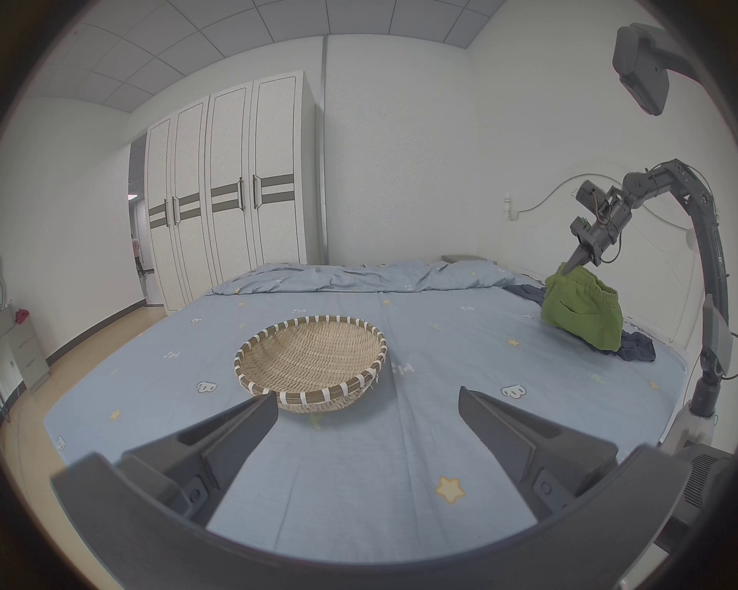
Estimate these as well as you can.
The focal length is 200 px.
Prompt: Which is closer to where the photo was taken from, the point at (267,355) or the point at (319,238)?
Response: point at (267,355)

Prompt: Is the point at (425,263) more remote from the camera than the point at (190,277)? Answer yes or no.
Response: No

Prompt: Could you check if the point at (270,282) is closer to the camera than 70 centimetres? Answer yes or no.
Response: No

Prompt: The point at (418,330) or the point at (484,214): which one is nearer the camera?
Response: point at (418,330)

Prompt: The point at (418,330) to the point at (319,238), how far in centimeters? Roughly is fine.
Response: 153

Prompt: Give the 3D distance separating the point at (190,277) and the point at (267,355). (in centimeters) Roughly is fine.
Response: 164

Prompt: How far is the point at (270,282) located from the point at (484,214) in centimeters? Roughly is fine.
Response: 192

